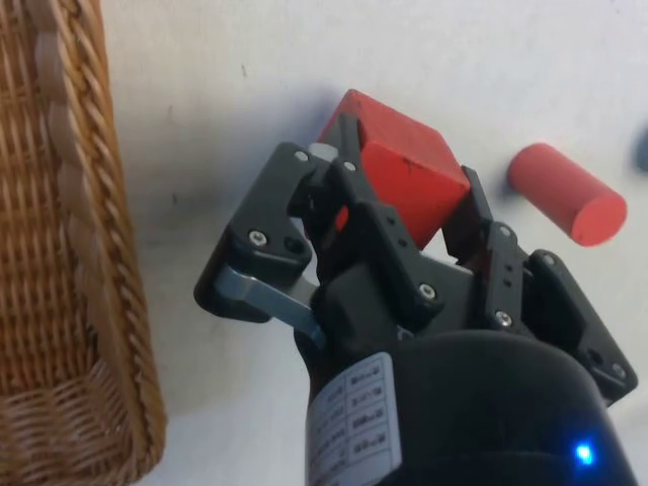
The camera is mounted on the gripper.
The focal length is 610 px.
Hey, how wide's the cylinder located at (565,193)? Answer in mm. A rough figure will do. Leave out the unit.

29

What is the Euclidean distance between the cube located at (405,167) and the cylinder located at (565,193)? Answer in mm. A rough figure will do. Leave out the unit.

108

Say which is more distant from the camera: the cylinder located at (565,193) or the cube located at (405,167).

cylinder

